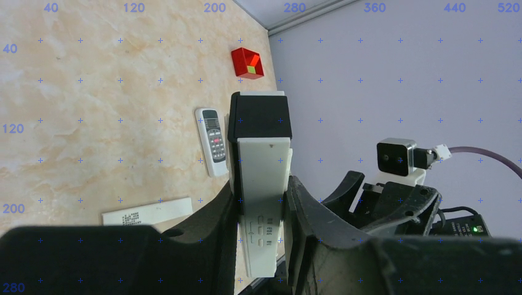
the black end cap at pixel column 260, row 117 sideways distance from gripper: 0.002 m to the left
